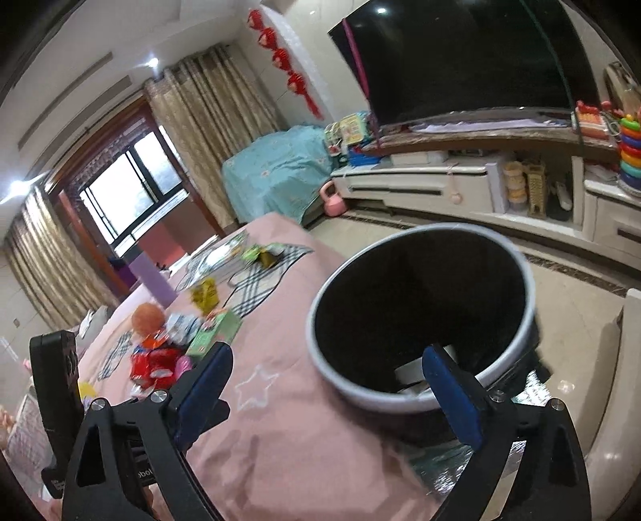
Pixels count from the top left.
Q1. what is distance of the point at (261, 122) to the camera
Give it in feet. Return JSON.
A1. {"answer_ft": 7.4}

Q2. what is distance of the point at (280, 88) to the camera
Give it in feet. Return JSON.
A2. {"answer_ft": 6.3}

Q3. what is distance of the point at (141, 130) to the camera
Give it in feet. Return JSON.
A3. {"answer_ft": 7.5}

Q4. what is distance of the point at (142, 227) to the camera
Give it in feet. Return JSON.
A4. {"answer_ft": 10.4}

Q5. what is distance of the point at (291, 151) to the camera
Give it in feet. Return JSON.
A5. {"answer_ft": 5.6}

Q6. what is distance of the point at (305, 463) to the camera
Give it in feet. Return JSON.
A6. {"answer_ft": 0.5}

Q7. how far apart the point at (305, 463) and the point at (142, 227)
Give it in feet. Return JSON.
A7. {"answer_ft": 14.3}

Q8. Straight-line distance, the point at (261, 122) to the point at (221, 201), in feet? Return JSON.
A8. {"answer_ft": 3.2}

